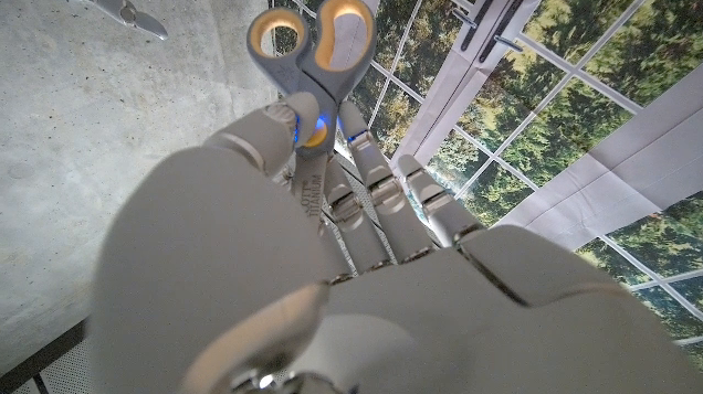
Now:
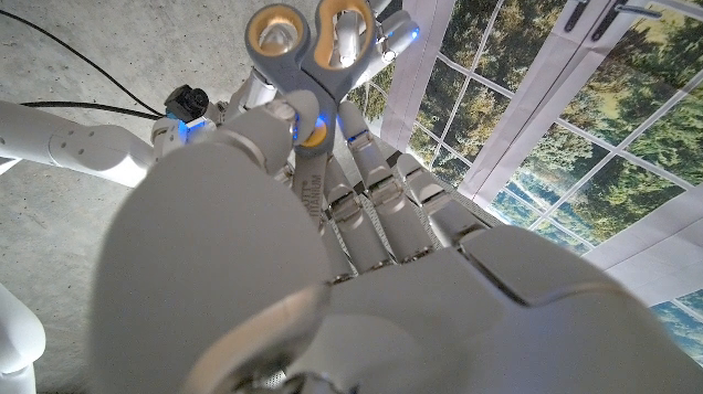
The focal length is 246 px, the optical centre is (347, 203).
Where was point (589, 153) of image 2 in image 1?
[476, 158]
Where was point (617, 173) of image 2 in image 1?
[493, 175]
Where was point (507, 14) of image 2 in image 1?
[420, 26]
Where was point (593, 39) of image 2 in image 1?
[479, 60]
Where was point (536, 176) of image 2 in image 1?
[439, 174]
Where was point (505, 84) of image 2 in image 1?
[417, 90]
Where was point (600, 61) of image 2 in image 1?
[484, 80]
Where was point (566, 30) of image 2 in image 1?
[462, 49]
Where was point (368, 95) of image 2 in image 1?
hidden
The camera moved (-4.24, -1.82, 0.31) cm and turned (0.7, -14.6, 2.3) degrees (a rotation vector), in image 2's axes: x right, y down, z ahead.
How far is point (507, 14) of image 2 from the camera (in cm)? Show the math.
Match in image 1: (420, 26)
Lens distortion: small, but non-square pixels can throw off triangulation
Depth ≈ 51.5 cm
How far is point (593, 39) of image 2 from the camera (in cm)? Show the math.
Match in image 1: (479, 60)
Lens distortion: small, but non-square pixels can throw off triangulation
Depth ≈ 43.8 cm
